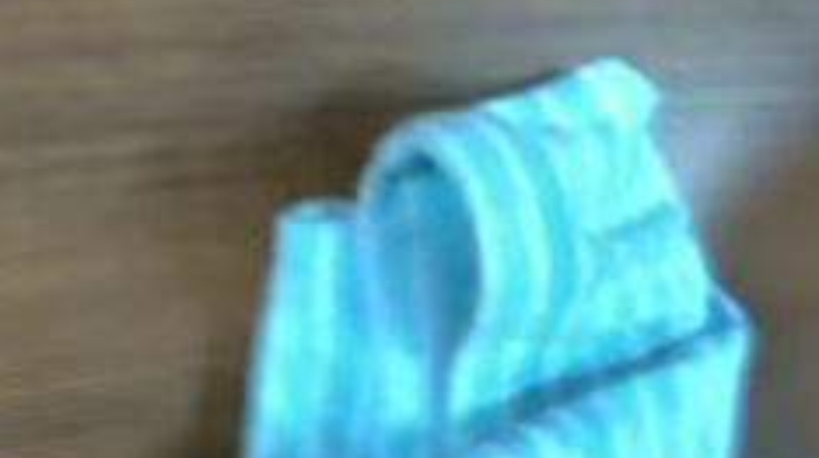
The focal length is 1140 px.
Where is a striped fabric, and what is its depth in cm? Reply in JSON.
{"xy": [505, 333], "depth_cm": 21.5}
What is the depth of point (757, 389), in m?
0.290
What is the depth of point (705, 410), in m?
0.236
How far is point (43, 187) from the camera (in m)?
0.228
